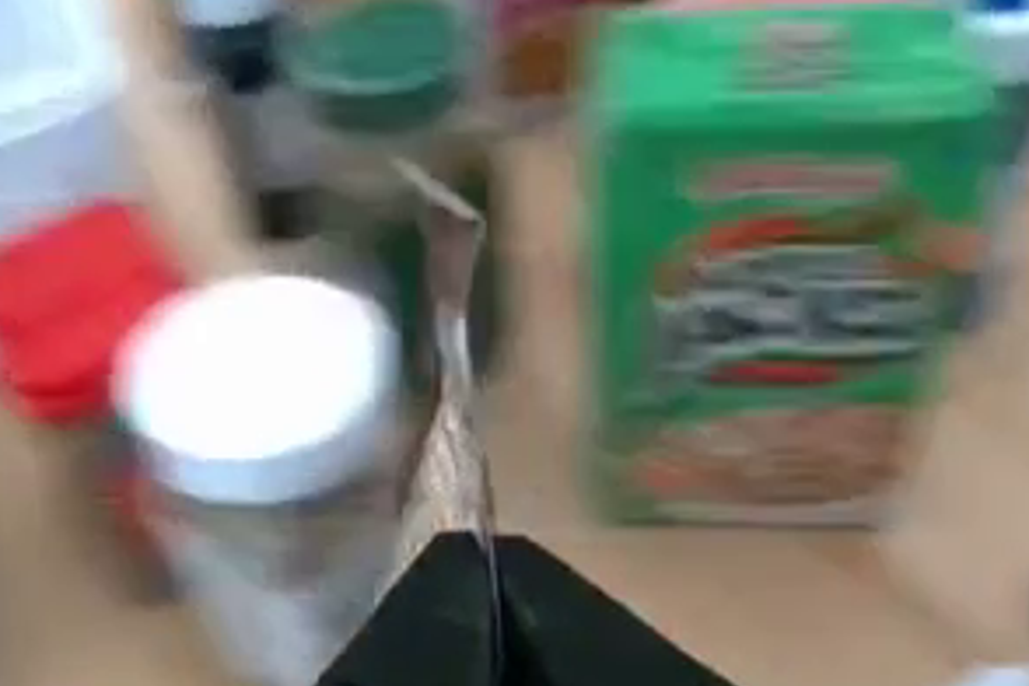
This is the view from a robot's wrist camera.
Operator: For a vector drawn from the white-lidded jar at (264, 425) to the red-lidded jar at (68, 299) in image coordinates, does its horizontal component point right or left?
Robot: Left.
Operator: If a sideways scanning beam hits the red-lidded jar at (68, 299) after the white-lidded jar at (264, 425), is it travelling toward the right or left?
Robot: Left.
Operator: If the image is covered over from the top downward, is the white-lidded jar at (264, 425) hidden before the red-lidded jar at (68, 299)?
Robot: No.
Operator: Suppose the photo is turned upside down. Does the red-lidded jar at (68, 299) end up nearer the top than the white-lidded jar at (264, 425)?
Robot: No.
